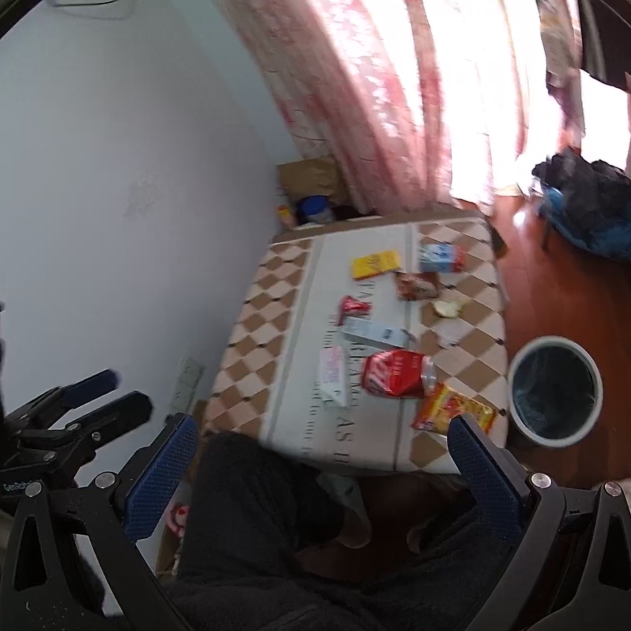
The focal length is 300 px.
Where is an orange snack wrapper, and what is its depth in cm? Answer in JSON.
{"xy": [454, 408], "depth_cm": 41.7}
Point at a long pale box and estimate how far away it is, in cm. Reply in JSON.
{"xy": [373, 333], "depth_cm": 51.5}
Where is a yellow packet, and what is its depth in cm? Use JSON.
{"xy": [376, 265], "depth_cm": 62.3}
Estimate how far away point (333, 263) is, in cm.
69.3
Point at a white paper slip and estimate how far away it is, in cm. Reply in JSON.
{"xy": [332, 376], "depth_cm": 50.1}
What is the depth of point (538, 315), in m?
0.85
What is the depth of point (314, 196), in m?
1.37
